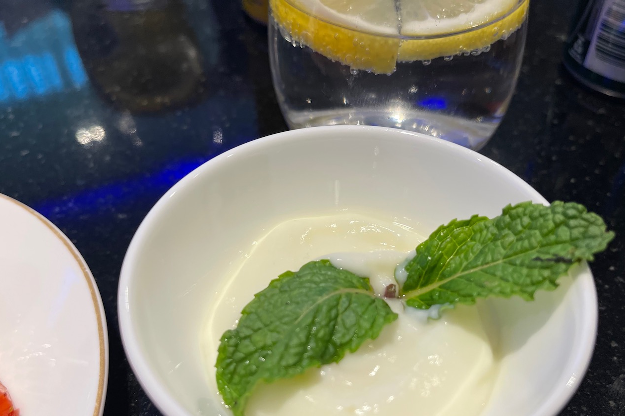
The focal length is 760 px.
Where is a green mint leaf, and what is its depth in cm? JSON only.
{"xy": [503, 253], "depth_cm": 16.7}
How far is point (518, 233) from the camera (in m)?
0.166
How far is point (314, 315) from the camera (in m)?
0.166
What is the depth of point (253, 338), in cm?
16.5
